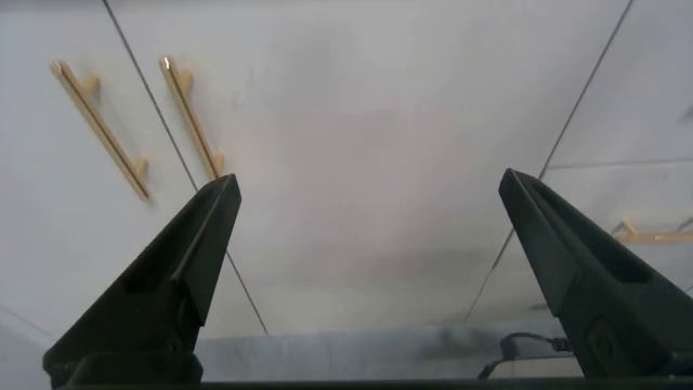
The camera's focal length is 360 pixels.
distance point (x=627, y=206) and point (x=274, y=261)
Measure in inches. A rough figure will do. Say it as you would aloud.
twenty inches
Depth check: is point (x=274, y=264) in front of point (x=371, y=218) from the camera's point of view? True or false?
false
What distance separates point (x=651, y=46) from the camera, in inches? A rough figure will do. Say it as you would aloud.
twelve inches
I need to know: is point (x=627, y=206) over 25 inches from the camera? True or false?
false
